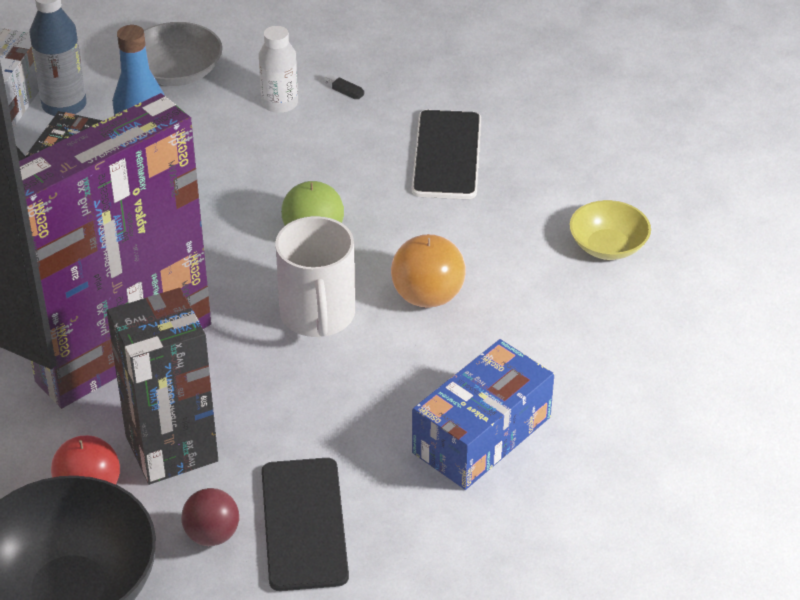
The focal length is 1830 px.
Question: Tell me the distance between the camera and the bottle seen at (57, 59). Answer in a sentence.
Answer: The bottle seen at (57, 59) is at a depth of 7.3 feet.

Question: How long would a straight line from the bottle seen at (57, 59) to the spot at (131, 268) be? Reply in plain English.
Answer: Straight-line distance, the bottle seen at (57, 59) to the spot at (131, 268): 1.5 feet.

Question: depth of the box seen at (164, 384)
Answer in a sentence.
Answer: The box seen at (164, 384) has a depth from the camera of 5.8 feet.

